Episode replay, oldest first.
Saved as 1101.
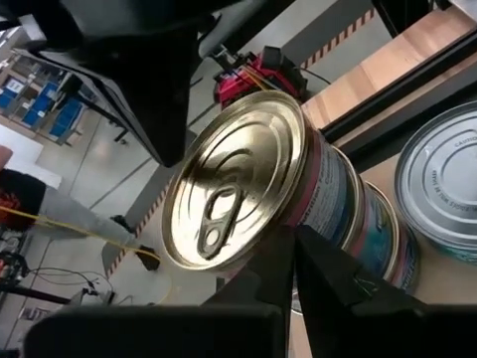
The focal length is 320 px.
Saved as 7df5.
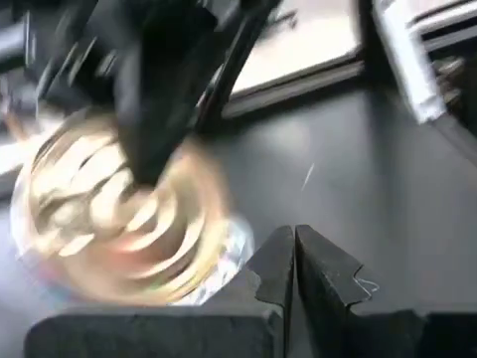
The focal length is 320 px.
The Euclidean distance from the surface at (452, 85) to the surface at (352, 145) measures 20.4 centimeters.
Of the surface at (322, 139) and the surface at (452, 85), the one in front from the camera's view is the surface at (322, 139).
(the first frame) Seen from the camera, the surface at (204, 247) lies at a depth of 12.7 centimeters.
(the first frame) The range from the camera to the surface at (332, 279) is 6.6 centimeters.
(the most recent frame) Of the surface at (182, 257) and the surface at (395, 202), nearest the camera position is the surface at (182, 257).
